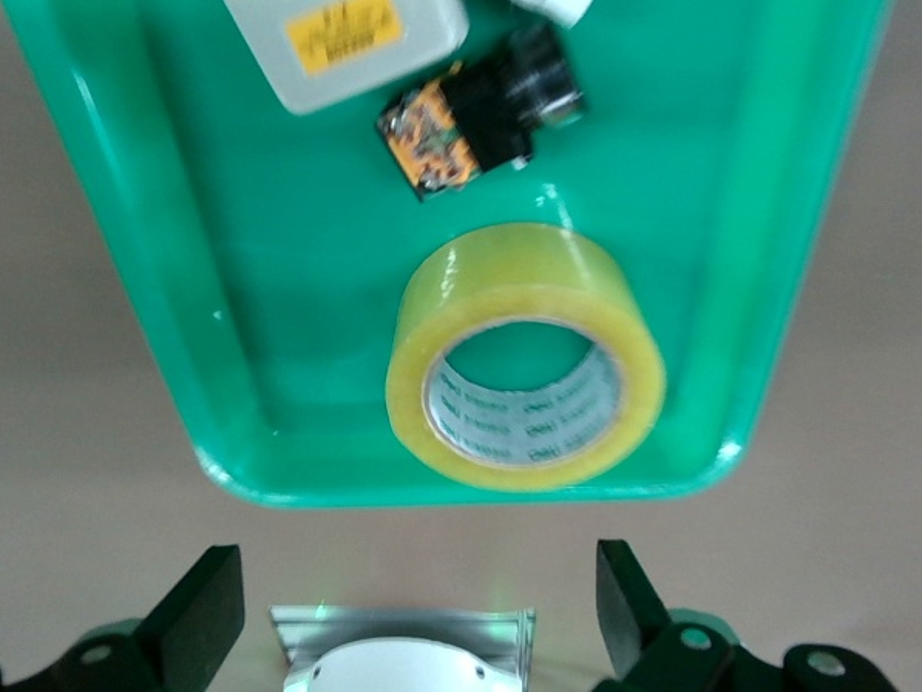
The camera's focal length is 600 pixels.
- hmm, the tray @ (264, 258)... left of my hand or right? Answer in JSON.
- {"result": "left"}
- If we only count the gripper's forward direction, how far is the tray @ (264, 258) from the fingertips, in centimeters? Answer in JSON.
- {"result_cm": 10}
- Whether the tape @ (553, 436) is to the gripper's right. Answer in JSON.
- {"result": true}
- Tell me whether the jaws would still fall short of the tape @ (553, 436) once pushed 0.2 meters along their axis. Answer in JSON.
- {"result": false}
